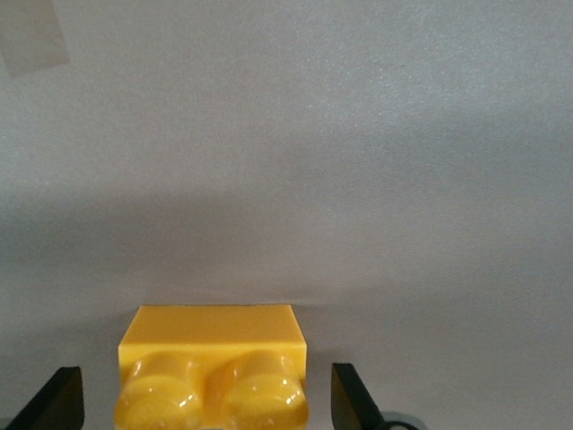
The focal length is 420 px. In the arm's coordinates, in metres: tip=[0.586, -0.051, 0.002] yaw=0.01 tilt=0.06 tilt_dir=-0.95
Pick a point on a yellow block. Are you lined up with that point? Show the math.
Yellow block: at (209, 378)
Spot straight below the gripper: (209, 373)
Gap right in the image ≈ 0.001 m
Gap up in the image ≈ 0.012 m
Image right, in the arm's axes = (cos(yaw), sin(yaw)) = (cos(0.01), sin(0.01)) = (1.000, 0.010)
Image up, in the arm's axes = (-sin(yaw), cos(yaw)) = (-0.010, 1.000)
Move = gap right × image right + gap up × image up = 0.001 × (1.000, 0.010) + 0.012 × (-0.010, 1.000) = (0.001, 0.012) m
Goal = tip + move = (0.586, -0.051) + (0.001, 0.012) = (0.587, -0.039) m
Distance to move = √(0.001² + 0.012²) = 0.012 m
Lined up (within 0.02 m)? 0.012 < 0.02, so yes
